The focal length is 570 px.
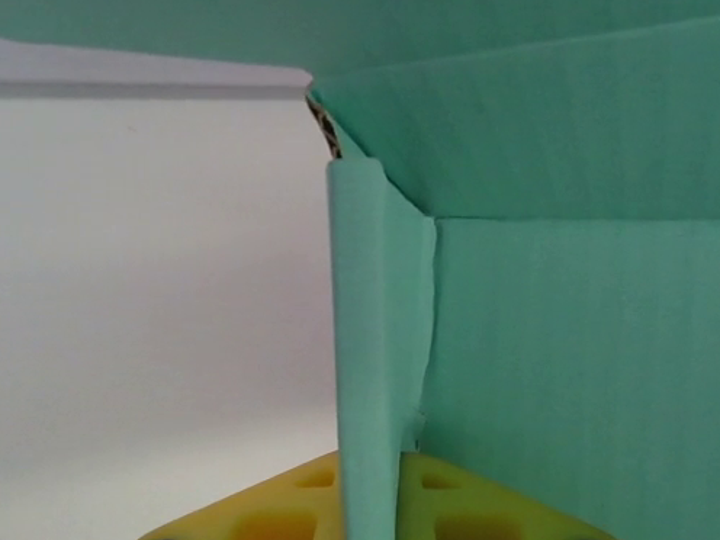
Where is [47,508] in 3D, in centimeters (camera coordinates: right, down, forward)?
(-14.8, 11.3, 27.2)

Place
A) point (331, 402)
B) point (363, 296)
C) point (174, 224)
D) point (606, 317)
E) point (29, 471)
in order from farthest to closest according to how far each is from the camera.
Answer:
point (174, 224) → point (331, 402) → point (29, 471) → point (606, 317) → point (363, 296)

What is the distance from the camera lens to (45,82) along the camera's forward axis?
43.6 cm

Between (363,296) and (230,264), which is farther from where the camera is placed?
(230,264)

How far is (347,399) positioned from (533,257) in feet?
0.189

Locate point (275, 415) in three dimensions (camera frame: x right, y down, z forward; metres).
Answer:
(-0.049, 0.084, 0.328)

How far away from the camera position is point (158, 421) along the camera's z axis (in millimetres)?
309

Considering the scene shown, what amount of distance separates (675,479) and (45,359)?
1.026 ft

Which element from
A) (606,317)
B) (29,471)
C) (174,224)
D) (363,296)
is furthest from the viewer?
(174,224)

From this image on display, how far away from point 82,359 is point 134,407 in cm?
4.1

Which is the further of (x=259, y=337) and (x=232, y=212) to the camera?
(x=232, y=212)

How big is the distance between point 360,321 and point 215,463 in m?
0.273

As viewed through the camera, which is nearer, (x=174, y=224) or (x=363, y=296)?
(x=363, y=296)

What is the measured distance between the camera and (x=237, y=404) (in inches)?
12.84

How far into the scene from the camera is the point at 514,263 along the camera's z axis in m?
0.107

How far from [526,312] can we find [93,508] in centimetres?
25.8

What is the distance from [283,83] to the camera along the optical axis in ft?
1.677

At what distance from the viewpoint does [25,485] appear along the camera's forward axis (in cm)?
27.5

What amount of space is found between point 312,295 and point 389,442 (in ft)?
1.059

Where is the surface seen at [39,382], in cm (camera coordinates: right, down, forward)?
(-17.0, 6.0, 30.4)

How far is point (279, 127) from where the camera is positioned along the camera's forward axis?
0.475 m

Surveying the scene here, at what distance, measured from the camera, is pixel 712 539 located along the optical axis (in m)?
0.093

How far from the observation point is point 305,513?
2.82 inches
